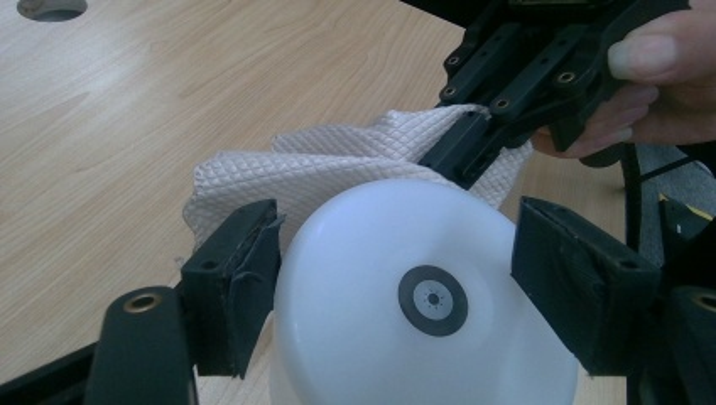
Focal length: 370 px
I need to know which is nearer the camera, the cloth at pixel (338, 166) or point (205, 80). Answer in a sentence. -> Between point (205, 80) and the cloth at pixel (338, 166), the nearer to the camera turns out to be the cloth at pixel (338, 166).
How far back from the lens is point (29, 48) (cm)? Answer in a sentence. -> Measured from the camera, point (29, 48) is 28.2 cm away.
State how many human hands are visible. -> One hand.
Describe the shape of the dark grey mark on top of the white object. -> It is a round ring with a lighter disc in its centre.
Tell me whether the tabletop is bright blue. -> No, it's light wood.
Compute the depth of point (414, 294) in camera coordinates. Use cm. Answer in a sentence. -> The camera sees point (414, 294) at a depth of 9.6 cm.
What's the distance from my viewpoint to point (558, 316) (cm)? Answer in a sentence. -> The depth of point (558, 316) is 7.4 cm.
